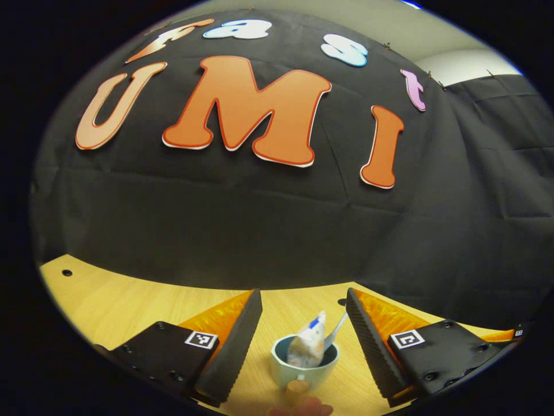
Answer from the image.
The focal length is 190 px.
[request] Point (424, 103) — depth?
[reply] approximately 49 cm
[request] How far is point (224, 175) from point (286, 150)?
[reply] approximately 16 cm
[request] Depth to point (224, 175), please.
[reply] approximately 40 cm
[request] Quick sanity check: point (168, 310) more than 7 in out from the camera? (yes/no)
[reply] yes
